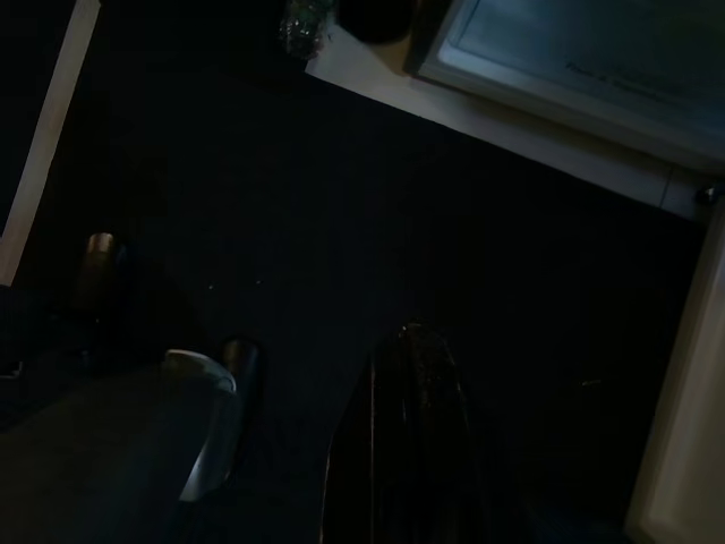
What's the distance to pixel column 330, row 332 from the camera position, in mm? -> 605 millimetres
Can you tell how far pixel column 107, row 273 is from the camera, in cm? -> 58.0 centimetres
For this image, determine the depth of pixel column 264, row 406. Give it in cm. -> 60.1 centimetres
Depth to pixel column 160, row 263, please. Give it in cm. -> 59.1 centimetres
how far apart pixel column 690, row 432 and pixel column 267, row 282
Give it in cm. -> 52.6 centimetres
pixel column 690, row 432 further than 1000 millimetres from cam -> nope
